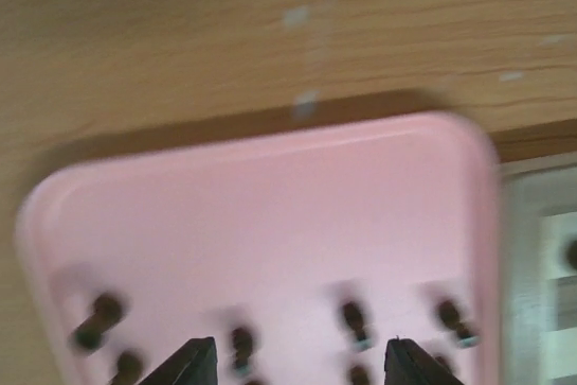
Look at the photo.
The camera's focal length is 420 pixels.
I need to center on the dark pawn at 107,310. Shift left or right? Left.
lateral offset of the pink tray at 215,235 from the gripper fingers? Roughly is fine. Left 4 centimeters.
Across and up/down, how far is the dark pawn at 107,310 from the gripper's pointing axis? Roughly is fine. Left 10 centimeters / down 6 centimeters.
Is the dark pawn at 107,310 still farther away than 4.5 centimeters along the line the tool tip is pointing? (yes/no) Yes.
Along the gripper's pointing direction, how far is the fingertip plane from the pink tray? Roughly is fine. 11 centimeters.
